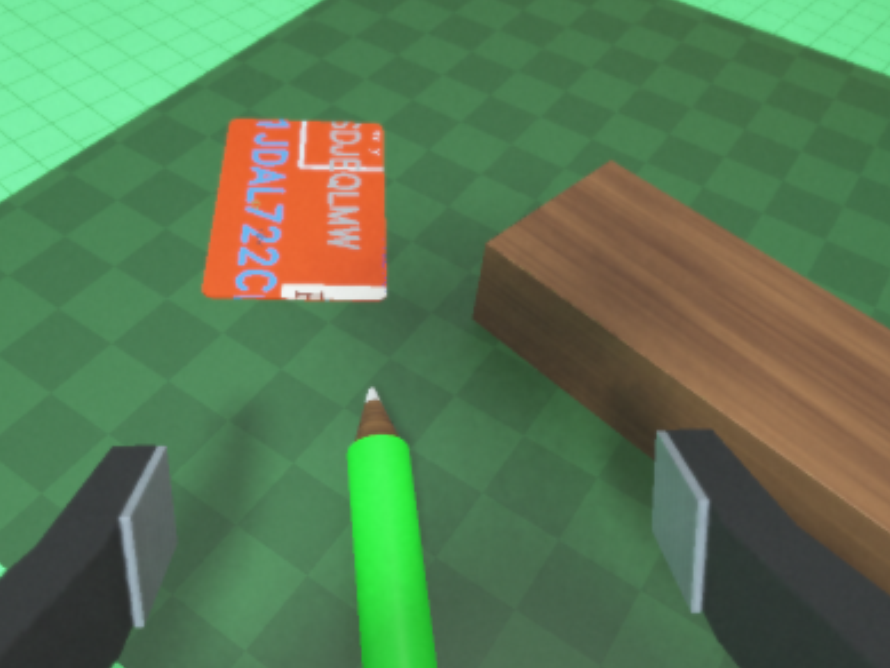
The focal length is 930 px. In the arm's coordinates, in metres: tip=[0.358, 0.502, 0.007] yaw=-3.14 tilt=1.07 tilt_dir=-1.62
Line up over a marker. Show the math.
Marker: pixel (396, 627)
Going straight down, the gripper lands at: (392, 625)
Gap right in the picture ≈ 0.001 m
Gap up in the picture ≈ 0.000 m
Picture right, in the arm's axes = (cos(yaw), sin(yaw)) = (cos(-3.14), sin(-3.14)) = (-1.000, -0.002)
Picture up, in the arm's axes = (-sin(yaw), cos(yaw)) = (0.002, -1.000)
Move = gap right × picture right + gap up × picture up = 0.001 × (-1.000, -0.002) + 0.000 × (0.002, -1.000) = (-0.001, 0.000) m
New position = tip + move = (0.358, 0.502) + (-0.001, 0.000) = (0.357, 0.502) m
Length of the move = √((-0.001)² + 0.000²) = 0.001 m
Lined up before moving (within 0.02 m)? 0.001 < 0.02, so yes
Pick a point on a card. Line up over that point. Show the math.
Card: pixel (300, 213)
Going straight down, the gripper lands at: (392, 625)
Gap right in the picture ≈ -0.028 m
Gap up in the picture ≈ 0.140 m
Picture right, in the arm's axes = (cos(yaw), sin(yaw)) = (cos(-3.14), sin(-3.14)) = (-1.000, -0.002)
Picture up, in the arm's axes = (-sin(yaw), cos(yaw)) = (0.002, -1.000)
Move = gap right × picture right + gap up × picture up = -0.028 × (-1.000, -0.002) + 0.140 × (0.002, -1.000) = (0.028, -0.140) m
New position = tip + move = (0.358, 0.502) + (0.028, -0.140) = (0.386, 0.362) m
Length of the move = √(0.028² + (-0.140)²) = 0.143 m
Lined up before moving (within 0.02 m)? 0.143 ≥ 0.02, so no
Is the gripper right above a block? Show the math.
Block: pixel (831, 428)
Going straight down, the gripper lands at: (392, 625)
Gap right in the picture ≈ 0.099 m
Gap up in the picture ≈ 0.041 m
Picture right, in the arm's axes = (cos(yaw), sin(yaw)) = (cos(-3.14), sin(-3.14)) = (-1.000, -0.002)
Picture up, in the arm's axes = (-sin(yaw), cos(yaw)) = (0.002, -1.000)
Move = gap right × picture right + gap up × picture up = 0.099 × (-1.000, -0.002) + 0.041 × (0.002, -1.000) = (-0.099, -0.041) m
New position = tip + move = (0.358, 0.502) + (-0.099, -0.041) = (0.259, 0.461) m
Length of the move = √((-0.099)² + (-0.041)²) = 0.107 m
Lined up (within 0.02 m)? 0.107 ≥ 0.02, so no
